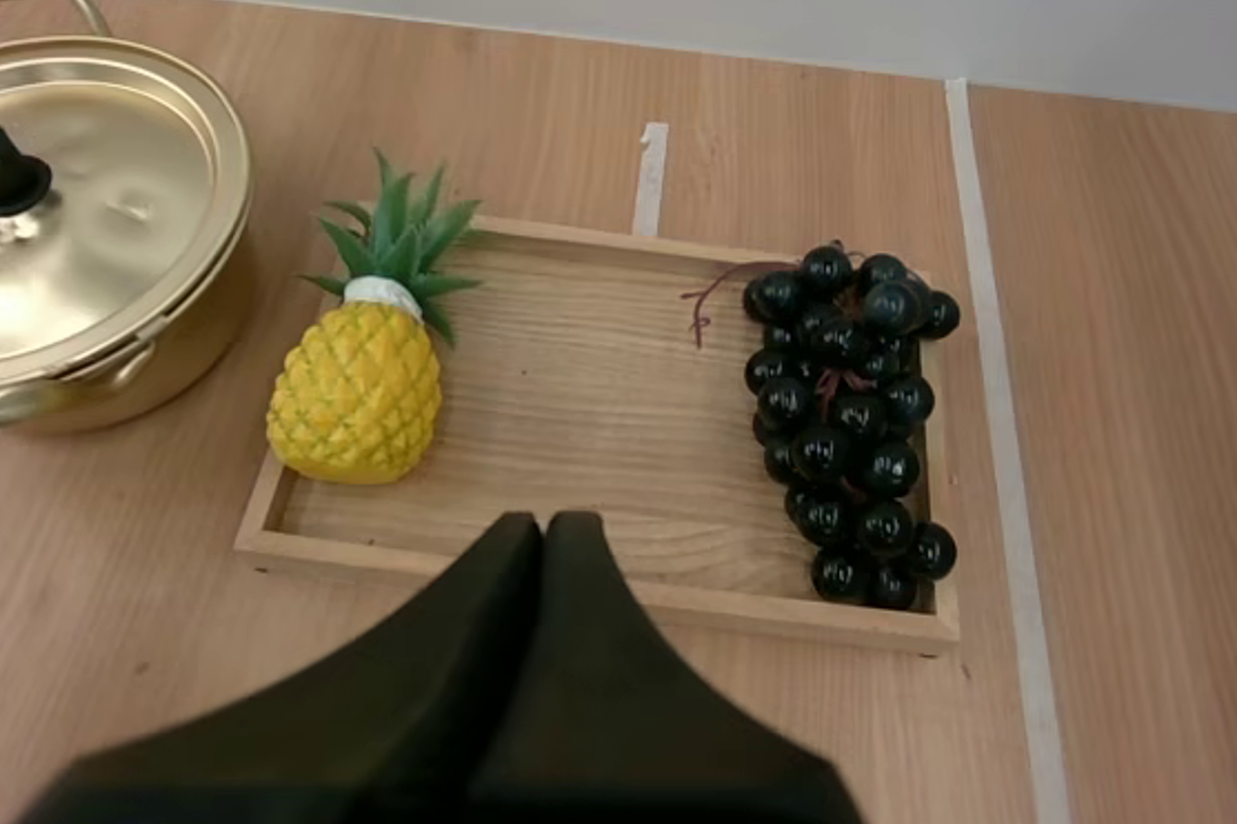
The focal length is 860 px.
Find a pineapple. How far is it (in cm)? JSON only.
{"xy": [356, 400], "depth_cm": 29.2}
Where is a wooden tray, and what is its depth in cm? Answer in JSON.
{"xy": [582, 396], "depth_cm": 36.0}
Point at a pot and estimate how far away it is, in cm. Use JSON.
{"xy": [89, 174], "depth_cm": 32.3}
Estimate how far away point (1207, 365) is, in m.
0.396
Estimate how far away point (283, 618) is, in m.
0.316
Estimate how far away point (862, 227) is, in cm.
42.5
